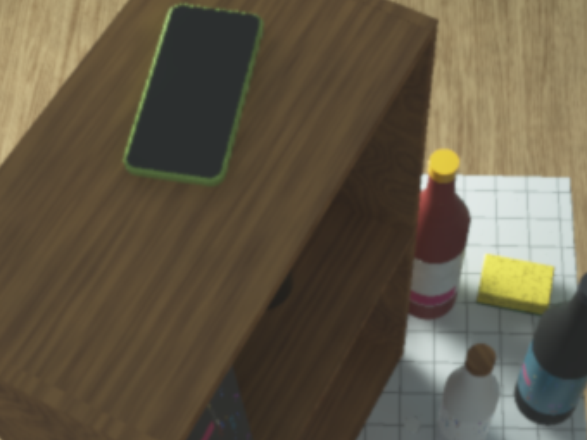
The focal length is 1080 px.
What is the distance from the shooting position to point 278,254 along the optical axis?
0.696 m

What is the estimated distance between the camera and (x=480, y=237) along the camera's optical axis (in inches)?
54.65

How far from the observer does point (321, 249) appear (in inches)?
40.85

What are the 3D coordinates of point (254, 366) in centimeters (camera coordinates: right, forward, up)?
(-3.5, 98.1, -13.4)

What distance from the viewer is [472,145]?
86.31 inches

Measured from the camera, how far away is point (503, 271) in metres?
1.324

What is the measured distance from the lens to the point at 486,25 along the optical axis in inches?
92.22

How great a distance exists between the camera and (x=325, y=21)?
788 millimetres

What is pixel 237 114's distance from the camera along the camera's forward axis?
0.742 m

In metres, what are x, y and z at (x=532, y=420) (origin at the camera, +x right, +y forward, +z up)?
(0.283, 1.255, -0.237)

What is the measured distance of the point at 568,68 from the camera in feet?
7.467

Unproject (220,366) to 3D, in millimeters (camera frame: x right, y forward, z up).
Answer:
(-45, 660, -90)
